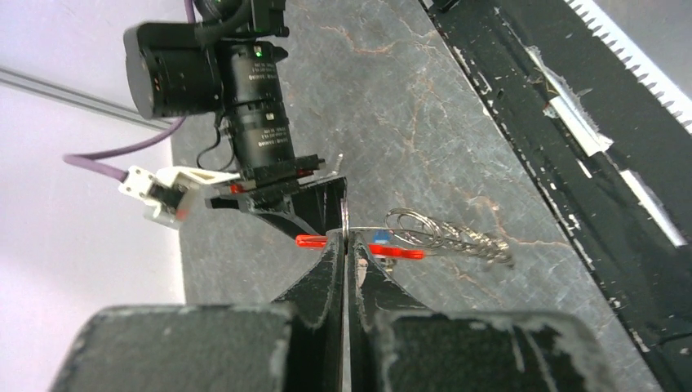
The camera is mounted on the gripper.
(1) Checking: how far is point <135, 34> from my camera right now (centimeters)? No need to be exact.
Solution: 24
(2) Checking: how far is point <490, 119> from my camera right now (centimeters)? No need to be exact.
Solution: 39
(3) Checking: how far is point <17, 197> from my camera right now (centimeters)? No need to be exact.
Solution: 66
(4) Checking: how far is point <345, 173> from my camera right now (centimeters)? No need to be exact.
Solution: 51
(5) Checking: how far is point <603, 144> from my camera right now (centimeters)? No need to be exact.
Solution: 31
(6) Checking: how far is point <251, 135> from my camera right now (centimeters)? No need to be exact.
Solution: 29
